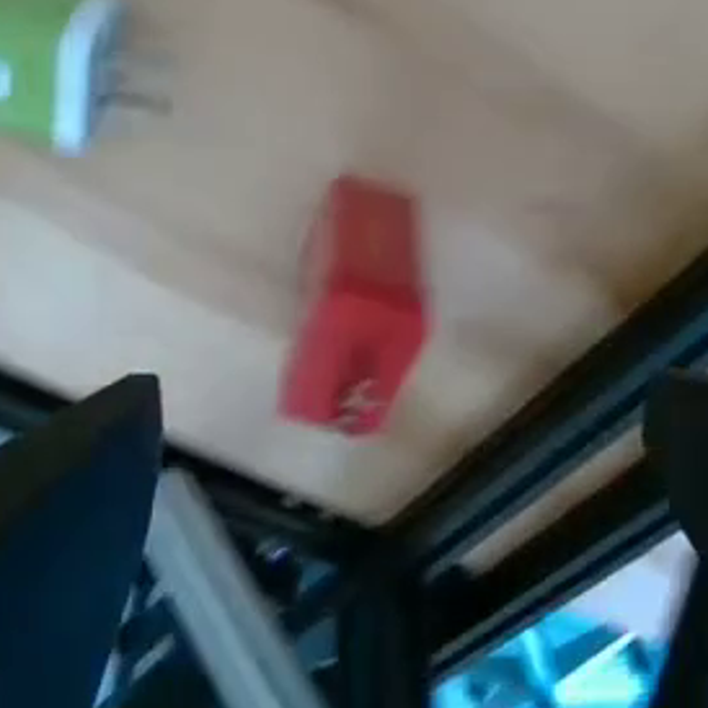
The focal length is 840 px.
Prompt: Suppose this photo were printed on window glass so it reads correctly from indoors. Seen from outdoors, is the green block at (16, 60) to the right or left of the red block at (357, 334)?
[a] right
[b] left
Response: a

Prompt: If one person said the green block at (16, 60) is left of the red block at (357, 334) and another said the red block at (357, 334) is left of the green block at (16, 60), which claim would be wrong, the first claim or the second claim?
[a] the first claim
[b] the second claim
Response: b

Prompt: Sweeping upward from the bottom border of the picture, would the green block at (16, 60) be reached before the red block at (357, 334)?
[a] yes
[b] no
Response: b

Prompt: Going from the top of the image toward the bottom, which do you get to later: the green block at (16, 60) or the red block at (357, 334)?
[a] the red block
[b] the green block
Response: a

